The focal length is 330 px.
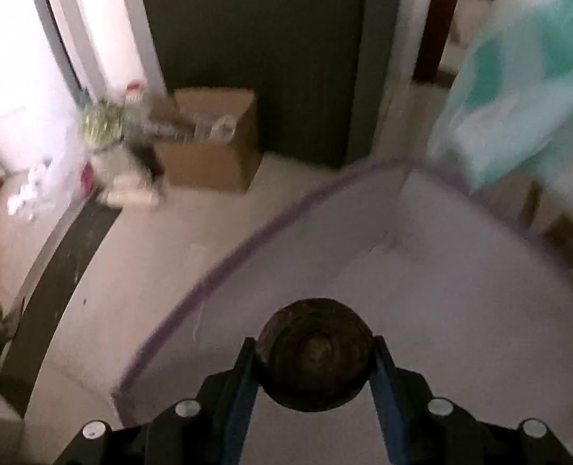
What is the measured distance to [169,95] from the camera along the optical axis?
89.8 cm

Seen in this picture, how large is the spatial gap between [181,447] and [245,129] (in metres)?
0.814

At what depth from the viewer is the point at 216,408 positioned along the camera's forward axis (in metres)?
0.079

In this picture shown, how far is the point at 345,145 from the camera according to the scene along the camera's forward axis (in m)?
0.883

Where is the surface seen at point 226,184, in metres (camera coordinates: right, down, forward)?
(-0.172, -0.137, 0.909)

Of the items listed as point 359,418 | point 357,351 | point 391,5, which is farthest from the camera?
point 391,5

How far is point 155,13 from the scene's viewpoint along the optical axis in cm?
67.2

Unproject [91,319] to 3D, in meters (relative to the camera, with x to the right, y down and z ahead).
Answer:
(-0.544, 0.221, 0.756)

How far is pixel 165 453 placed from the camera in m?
0.057

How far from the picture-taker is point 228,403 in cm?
8.1

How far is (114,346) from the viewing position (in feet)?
2.320

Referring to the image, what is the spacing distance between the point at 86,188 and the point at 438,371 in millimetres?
1146

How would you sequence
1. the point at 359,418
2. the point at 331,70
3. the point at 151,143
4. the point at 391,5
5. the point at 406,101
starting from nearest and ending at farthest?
the point at 359,418, the point at 391,5, the point at 331,70, the point at 151,143, the point at 406,101

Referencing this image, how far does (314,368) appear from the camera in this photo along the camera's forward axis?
0.099 m

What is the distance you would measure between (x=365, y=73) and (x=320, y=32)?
0.469 ft

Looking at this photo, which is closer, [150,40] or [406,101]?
[150,40]

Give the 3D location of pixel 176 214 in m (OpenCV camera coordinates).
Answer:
(-0.322, -0.056, 0.916)

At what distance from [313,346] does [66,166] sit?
1155 mm

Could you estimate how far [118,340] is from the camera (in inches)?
28.17

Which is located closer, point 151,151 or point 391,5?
point 391,5

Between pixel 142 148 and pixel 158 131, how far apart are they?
15.4 cm

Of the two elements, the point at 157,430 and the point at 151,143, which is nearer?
the point at 157,430

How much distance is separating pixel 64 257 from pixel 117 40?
0.682 metres
